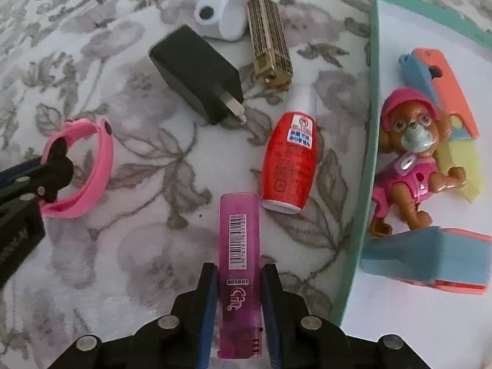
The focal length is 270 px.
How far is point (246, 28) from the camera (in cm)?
17.5
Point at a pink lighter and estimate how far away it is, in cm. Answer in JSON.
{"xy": [239, 230], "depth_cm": 12.6}
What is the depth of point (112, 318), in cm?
14.8
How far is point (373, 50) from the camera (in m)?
0.146
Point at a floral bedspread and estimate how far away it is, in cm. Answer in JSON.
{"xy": [61, 49], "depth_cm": 20.8}
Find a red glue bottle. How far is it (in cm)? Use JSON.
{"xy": [291, 153], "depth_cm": 13.4}
